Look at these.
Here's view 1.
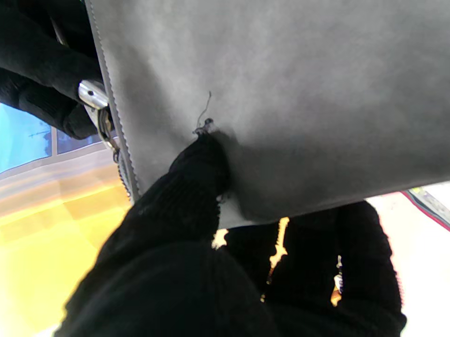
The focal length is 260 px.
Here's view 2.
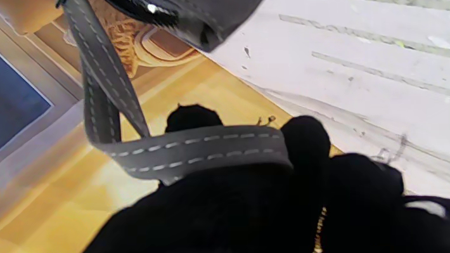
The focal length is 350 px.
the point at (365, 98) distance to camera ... 39 centimeters
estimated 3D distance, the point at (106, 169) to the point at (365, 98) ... 40 centimeters
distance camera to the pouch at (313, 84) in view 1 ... 10 centimeters
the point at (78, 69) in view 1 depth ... 12 centimeters
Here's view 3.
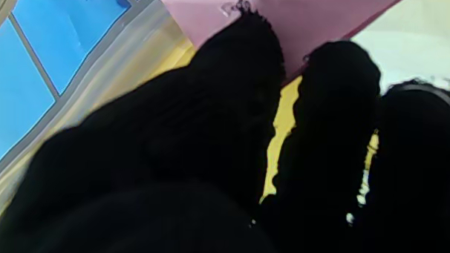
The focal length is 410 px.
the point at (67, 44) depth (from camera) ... 65 centimeters
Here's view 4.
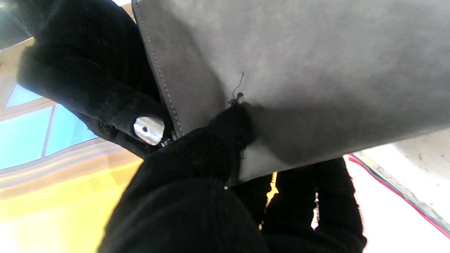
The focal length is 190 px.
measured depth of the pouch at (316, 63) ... 10 centimeters
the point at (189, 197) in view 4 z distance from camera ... 6 centimeters
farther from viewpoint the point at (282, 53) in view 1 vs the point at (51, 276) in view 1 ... The point at (51, 276) in view 1
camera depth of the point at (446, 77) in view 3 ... 41 centimeters
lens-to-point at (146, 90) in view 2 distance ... 63 centimeters
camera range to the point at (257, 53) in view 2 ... 50 centimeters
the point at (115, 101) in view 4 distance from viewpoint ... 10 centimeters
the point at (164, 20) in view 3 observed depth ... 57 centimeters
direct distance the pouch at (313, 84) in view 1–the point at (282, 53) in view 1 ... 2 centimeters
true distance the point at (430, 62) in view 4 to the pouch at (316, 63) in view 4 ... 5 centimeters
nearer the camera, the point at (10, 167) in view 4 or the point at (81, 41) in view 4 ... The point at (81, 41) in view 4
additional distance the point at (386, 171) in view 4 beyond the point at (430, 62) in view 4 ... 10 centimeters
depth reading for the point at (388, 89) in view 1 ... 9 centimeters
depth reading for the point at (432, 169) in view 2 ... 41 centimeters
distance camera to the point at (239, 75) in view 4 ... 13 centimeters
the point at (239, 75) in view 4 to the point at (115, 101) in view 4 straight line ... 8 centimeters
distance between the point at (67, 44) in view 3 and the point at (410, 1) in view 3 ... 51 centimeters
